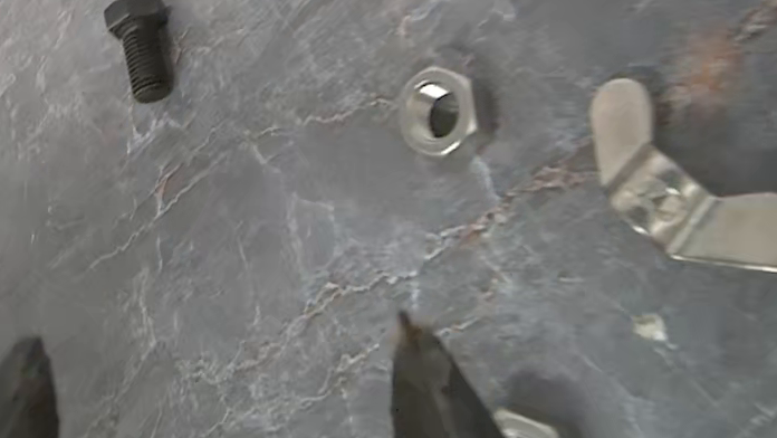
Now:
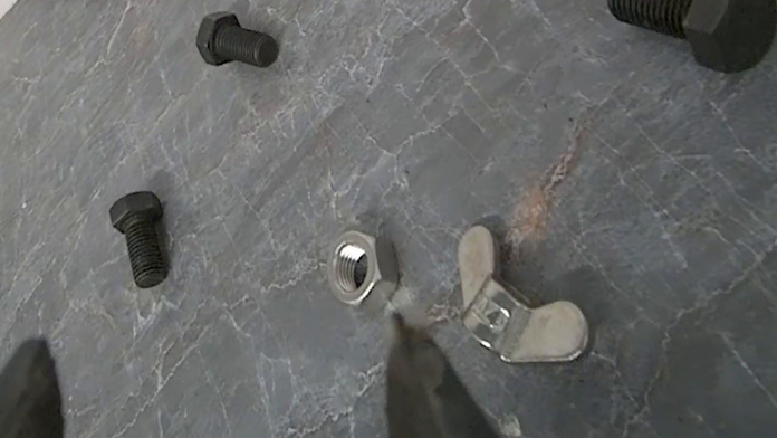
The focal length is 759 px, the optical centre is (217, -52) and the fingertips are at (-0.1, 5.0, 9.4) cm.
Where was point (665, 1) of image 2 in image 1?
out of view
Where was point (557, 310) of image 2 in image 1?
[764, 204]
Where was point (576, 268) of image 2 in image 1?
[776, 147]
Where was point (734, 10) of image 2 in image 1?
out of view
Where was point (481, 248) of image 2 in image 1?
[631, 108]
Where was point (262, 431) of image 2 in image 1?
[292, 281]
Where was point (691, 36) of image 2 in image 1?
out of view
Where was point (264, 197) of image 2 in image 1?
[304, 13]
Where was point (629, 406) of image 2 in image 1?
out of view
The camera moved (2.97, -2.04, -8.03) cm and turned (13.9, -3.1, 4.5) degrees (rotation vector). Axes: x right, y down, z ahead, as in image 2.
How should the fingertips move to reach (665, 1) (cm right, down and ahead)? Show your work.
Match in image 1: out of view, so can't triangulate
Depth ≈ 22.1 cm
Right of the camera = (x - centre x) * depth / focal length = (665 - 217) * 22.1 / 759 = 13.0 cm
Down from the camera = (y - centre y) * depth / focal length = (1 - (-52)) * 22.1 / 759 = 1.5 cm
From the fingertips = (right, down, depth) - fingertips = (13.0, 1.5, 22.1) - (-0.1, 5.0, 9.4) = (13.1, -3.5, 12.7) cm
Between the fingers? no
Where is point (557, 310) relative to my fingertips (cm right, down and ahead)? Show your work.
Match in image 1: (764, 204)
Lens distortion: small
Corrected for the turn = (764, 204) rotated by (-13.9, 3.1, -4.5) degrees = (930, 394)
Parallax in x = 930 - 557 = 373 px
Pixels from centre = 930 - 217 = 713 px
Depth = (focal length * move right - pixels from centre * move ahead) / parallax = (759 * 2.97 - 713 * (-8.03)) / 373 = (2254.23 - (-5725.39)) / 373 = 7979.62 / 373 = 21.4 cm
Right of the camera ≈ 9.6 cm
Down from the camera ≈ 9.6 cm
From the fingertips = (right, down, depth) - fingertips = (9.6, 9.6, 21.4) - (-0.1, 5.0, 9.4) = (9.7, 4.6, 12.0) cm
Between the fingers? no
